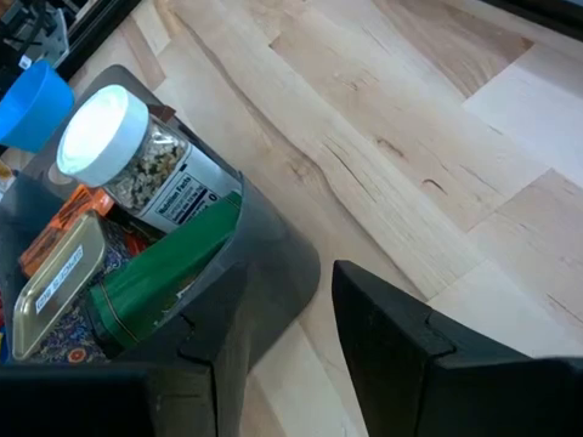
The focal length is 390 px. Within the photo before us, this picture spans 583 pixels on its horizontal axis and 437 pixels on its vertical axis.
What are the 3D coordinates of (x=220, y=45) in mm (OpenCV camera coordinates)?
(-65, -156, 351)

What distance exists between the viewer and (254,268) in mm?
155

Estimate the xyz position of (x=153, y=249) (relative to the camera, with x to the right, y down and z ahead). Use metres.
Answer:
(-0.057, 0.013, 0.159)

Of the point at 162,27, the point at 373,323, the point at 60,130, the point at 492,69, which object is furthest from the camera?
the point at 162,27

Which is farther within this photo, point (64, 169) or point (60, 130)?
point (60, 130)

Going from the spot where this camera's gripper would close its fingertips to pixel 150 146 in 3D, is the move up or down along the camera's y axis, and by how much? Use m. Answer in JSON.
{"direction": "up", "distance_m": 0.049}

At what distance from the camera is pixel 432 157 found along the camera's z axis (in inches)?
7.89

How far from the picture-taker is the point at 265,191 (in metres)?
0.250

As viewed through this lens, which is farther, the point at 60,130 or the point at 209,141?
the point at 209,141

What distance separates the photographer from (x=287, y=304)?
0.187 meters

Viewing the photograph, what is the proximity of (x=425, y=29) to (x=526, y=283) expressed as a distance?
157mm

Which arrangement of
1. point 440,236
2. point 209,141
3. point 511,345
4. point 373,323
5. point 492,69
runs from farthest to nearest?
point 209,141, point 492,69, point 440,236, point 511,345, point 373,323

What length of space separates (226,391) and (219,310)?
0.015 m

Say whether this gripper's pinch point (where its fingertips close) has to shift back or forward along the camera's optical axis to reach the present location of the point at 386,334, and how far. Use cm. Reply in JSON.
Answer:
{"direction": "back", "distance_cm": 3.7}

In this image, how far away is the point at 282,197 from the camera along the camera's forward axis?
0.787 ft

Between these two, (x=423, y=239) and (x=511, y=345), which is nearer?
(x=511, y=345)

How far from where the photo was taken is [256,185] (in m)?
0.256

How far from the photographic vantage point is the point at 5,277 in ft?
0.711

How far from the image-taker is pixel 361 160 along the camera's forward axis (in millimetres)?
222

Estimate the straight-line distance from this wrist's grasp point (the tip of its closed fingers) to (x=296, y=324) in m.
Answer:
0.096

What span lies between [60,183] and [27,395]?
275 millimetres

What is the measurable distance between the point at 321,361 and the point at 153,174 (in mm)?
115

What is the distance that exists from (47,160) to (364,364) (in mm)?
265

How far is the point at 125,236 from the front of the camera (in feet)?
0.582

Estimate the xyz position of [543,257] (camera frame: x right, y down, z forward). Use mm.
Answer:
(98, 15, 160)

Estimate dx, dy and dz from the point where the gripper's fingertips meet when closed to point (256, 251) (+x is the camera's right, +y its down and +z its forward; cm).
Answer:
(-1.6, -0.5, 4.3)

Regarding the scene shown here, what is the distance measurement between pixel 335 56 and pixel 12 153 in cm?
48.9
